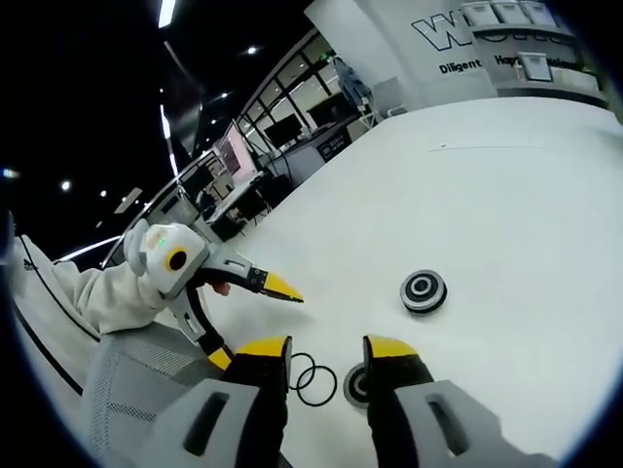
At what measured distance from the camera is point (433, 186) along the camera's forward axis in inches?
11.74

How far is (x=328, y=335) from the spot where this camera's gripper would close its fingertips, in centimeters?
9.0

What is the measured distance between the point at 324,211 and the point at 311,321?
0.27 meters

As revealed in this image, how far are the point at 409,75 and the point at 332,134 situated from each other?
3.720ft

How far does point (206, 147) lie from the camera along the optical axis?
181.91 inches

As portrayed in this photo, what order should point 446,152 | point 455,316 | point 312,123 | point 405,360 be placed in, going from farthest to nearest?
point 312,123 > point 446,152 > point 455,316 > point 405,360

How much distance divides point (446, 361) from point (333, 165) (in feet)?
2.29

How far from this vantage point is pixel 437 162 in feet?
1.14

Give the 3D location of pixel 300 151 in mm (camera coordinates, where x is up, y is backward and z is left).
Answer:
(989, -2172, 236)

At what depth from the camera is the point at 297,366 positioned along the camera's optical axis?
192mm

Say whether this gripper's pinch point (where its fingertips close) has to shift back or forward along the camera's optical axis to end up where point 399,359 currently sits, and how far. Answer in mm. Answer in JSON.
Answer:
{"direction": "back", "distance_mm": 54}

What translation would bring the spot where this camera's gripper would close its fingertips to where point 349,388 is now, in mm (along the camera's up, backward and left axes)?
(-55, -5, -18)

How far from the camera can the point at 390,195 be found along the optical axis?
0.35m

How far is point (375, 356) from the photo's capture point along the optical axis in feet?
0.27

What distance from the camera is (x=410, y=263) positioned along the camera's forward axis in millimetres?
219

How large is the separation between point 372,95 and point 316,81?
1.79m

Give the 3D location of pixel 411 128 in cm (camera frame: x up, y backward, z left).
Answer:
(39.8, -61.2, -32.2)

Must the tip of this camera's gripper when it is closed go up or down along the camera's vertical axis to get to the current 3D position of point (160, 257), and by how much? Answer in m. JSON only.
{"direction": "up", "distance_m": 0.044}

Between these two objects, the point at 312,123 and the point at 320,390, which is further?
the point at 312,123

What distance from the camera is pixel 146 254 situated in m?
0.15

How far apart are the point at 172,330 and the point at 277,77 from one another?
4.70 meters

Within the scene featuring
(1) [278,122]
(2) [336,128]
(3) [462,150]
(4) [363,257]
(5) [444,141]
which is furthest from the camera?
(1) [278,122]

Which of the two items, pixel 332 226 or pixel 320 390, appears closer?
pixel 320 390

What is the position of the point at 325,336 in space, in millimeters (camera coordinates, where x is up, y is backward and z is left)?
(-105, -206, -5)

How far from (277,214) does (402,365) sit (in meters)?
0.59

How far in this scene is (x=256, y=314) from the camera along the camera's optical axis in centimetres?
30.0
